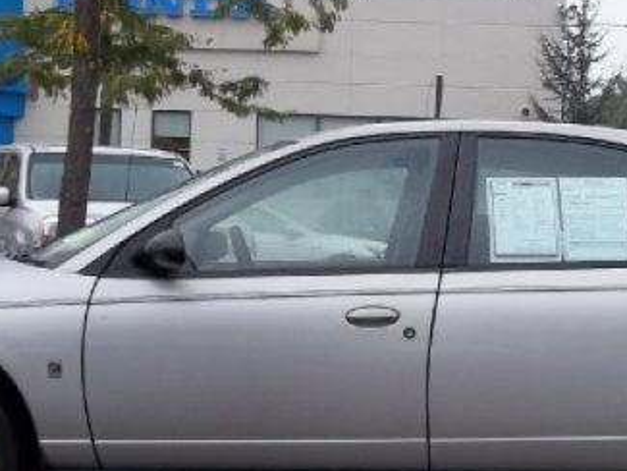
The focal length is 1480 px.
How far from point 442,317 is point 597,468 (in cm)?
81

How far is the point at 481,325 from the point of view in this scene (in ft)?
17.4

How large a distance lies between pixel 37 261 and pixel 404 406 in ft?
4.97

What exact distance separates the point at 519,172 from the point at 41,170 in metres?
9.71

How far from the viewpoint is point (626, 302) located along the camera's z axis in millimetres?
5352

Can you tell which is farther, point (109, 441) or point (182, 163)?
point (182, 163)

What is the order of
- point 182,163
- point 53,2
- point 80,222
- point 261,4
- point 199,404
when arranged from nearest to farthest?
point 199,404 < point 80,222 < point 182,163 < point 261,4 < point 53,2

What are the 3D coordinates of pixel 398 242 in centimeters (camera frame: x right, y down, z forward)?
(31, 3, 549)

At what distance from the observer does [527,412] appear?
17.4 ft

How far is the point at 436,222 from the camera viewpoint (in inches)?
217

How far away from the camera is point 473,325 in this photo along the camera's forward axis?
5310 millimetres

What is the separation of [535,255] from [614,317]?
38 centimetres

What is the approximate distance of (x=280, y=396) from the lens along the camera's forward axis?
5.30 m

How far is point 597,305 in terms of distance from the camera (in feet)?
17.5

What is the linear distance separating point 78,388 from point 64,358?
0.12 meters

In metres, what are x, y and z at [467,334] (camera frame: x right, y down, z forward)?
(0.56, 0.36, 5.30)

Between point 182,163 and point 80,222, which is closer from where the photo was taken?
point 80,222

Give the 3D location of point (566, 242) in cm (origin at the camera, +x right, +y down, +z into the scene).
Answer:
(94, 3, 550)

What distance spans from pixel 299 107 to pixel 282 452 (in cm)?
2785

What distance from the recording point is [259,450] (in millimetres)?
5331

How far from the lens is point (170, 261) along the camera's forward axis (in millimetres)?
5325

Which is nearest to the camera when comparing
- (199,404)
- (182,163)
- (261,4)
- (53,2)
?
(199,404)

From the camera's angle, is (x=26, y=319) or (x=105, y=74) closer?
(x=26, y=319)
